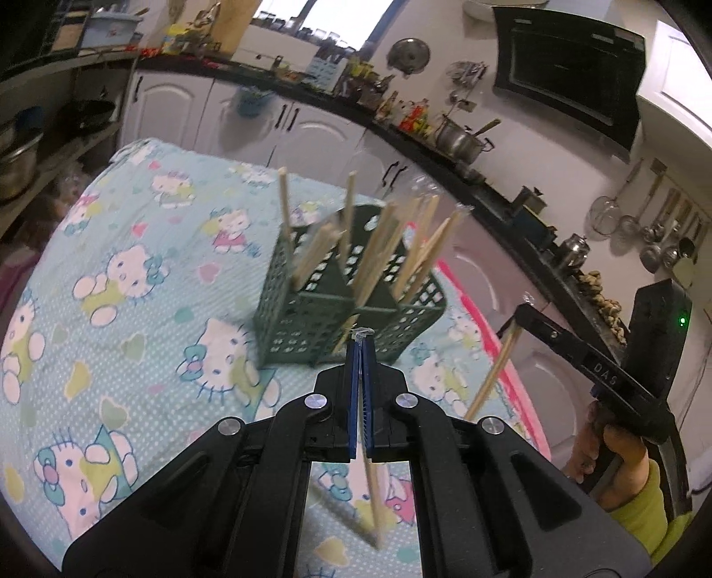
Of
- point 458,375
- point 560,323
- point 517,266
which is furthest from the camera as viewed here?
point 517,266

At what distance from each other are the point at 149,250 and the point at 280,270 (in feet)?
0.691

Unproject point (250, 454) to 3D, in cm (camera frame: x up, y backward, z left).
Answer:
(-4.8, -6.2, 2.9)

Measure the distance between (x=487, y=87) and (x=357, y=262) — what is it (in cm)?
175.8

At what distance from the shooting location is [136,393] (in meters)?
0.165

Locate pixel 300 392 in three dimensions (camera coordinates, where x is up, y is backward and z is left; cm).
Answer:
(-10.9, -25.6, 5.5)

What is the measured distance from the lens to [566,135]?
86.6 centimetres

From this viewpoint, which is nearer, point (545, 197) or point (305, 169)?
point (545, 197)

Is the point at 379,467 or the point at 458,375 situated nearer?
the point at 379,467

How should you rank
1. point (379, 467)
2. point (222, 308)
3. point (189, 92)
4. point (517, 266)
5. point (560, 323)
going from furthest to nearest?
point (189, 92), point (517, 266), point (560, 323), point (222, 308), point (379, 467)

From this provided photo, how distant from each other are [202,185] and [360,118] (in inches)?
43.15

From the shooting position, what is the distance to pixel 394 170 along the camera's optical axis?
41.51 inches

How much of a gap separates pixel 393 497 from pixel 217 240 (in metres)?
0.385

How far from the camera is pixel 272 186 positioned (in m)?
0.551

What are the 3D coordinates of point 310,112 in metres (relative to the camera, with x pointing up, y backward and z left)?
(0.835, -1.144, 0.218)

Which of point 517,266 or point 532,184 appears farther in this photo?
point 532,184

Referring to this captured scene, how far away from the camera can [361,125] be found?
1.268m

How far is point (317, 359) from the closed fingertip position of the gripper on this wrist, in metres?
0.162

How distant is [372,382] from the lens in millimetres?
91

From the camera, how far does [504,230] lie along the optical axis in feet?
2.050

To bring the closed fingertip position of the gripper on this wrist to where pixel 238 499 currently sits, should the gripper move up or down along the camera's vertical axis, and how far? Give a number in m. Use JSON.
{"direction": "down", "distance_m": 0.019}

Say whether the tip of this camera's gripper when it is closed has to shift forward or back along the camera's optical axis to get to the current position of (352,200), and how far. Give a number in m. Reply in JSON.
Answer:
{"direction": "forward", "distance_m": 0.109}

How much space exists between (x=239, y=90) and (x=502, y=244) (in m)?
1.197

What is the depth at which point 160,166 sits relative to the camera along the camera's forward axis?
404mm

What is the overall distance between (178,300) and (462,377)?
40.4cm

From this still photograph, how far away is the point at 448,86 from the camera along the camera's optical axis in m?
1.505

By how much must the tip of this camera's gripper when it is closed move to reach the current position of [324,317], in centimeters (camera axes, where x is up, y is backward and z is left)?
(0.6, -10.4, 2.7)
